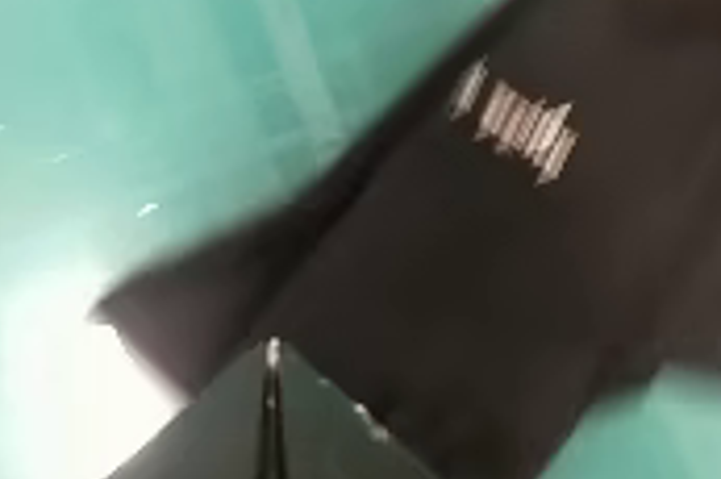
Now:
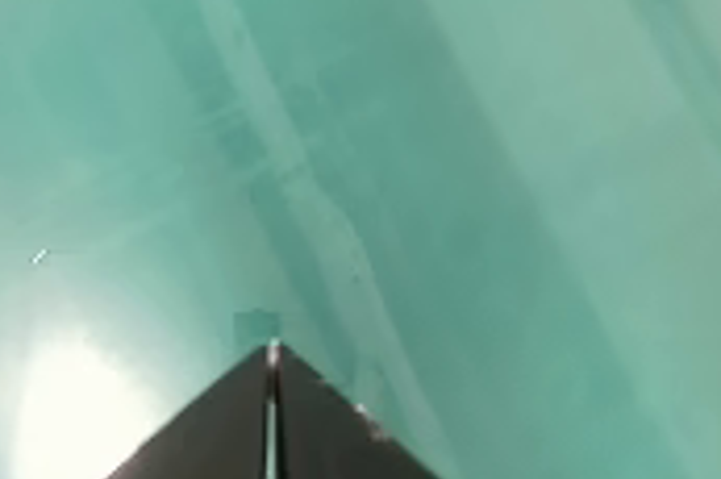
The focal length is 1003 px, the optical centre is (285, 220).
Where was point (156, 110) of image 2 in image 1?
[275, 71]
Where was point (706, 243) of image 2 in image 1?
out of view
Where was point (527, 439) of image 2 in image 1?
[624, 432]
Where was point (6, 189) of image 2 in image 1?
[119, 139]
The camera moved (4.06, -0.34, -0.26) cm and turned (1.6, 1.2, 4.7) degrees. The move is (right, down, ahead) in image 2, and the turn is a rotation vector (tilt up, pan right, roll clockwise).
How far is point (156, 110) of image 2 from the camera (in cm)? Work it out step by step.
Same point in image 1: (275, 71)
Lens distortion: small
Without the rotation = (275, 71) rotated by (-1.6, -1.2, -4.7) degrees = (243, 102)
Disparity in x = 243 - 156 = 87 px
Pixels from centre = 243 - 285 = -42 px
Depth = (focal length * move right - pixels from centre * move ahead) / disparity = (1003 * 4.06 - (-42) * (-0.26)) / 87 = (4072.18 - 10.92) / 87 = 4061.26 / 87 = 46.7 cm
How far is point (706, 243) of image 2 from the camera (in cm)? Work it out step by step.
Same point in image 1: out of view, so can't triangulate
Depth: about 45.4 cm
